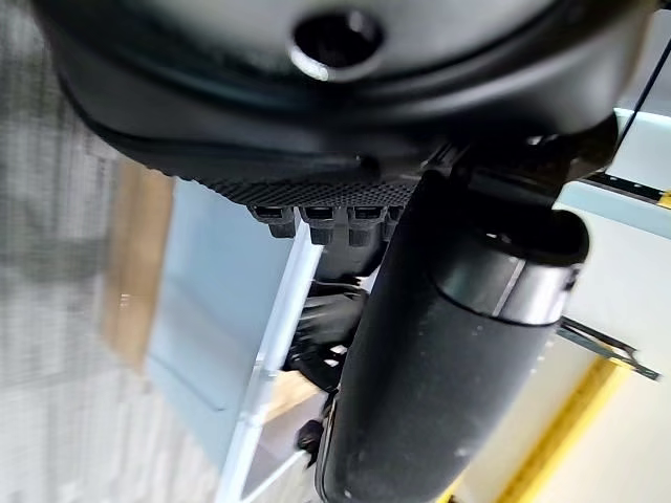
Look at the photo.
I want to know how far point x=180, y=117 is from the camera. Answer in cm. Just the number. 4.9
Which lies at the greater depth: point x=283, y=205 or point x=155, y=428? point x=155, y=428
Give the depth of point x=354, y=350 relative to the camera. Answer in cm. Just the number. 7.7
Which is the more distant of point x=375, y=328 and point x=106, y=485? point x=106, y=485
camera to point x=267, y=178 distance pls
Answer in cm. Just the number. 5.9
